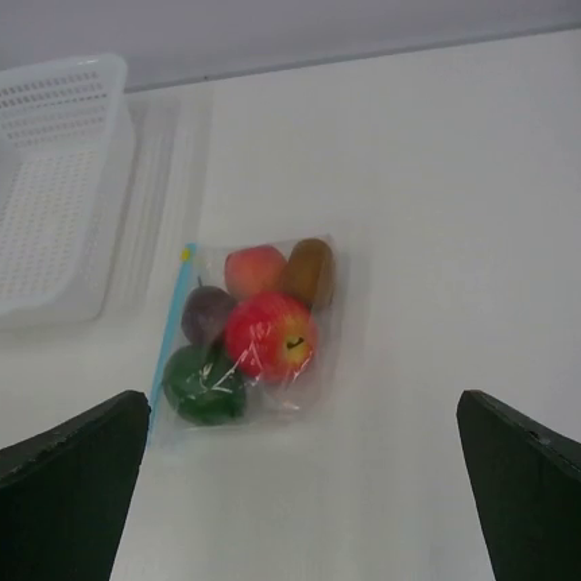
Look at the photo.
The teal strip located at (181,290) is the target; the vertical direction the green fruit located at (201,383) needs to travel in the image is up.
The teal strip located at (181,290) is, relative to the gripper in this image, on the left.
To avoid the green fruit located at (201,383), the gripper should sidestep right.
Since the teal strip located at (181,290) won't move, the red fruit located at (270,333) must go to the left in the image to meet it.
